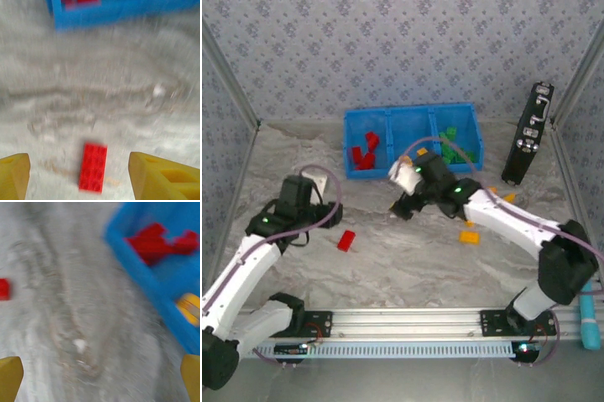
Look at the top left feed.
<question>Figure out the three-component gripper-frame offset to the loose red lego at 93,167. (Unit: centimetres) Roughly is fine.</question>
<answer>right: 2, then down: 11, then forward: 9</answer>
